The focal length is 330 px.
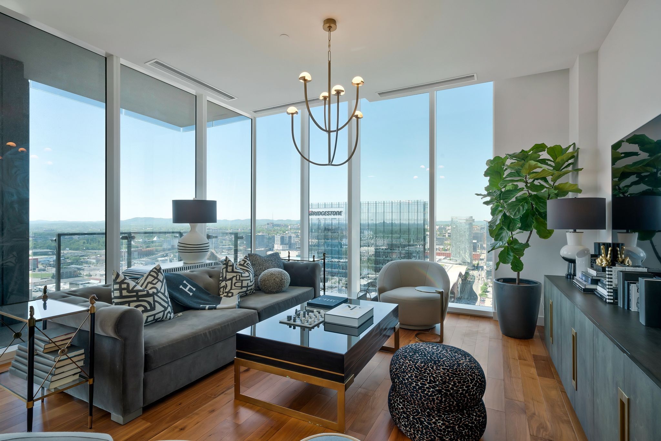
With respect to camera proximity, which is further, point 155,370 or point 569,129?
point 569,129

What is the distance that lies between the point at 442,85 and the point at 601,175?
1.97 metres

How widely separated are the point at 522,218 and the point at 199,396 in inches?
130

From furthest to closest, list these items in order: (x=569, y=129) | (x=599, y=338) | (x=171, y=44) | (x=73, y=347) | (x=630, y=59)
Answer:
(x=569, y=129) > (x=171, y=44) > (x=630, y=59) > (x=73, y=347) > (x=599, y=338)

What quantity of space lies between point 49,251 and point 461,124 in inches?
188

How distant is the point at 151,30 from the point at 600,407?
4.06 meters

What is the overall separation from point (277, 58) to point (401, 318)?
3.05 metres

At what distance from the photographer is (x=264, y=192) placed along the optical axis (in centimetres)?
562

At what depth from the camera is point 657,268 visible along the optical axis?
1.94 m

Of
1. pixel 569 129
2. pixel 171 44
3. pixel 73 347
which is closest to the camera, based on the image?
pixel 73 347

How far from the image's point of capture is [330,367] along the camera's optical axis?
1.91 m

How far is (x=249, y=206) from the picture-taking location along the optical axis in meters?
5.48

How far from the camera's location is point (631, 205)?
7.22 feet

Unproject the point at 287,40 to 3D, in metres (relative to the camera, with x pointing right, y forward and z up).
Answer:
(-0.40, 3.08, 1.67)

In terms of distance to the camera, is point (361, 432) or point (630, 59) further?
point (630, 59)

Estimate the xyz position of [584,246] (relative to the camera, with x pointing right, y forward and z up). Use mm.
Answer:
(2254, 2951, -235)

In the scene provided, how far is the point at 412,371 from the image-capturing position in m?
1.84

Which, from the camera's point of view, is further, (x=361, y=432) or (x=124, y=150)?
(x=124, y=150)

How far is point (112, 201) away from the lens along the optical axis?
3.44 m

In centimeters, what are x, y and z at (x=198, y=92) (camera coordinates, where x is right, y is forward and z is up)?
(-180, 452, 174)

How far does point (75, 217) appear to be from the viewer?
125 inches

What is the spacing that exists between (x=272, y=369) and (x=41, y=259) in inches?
95.5

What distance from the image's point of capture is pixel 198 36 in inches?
119
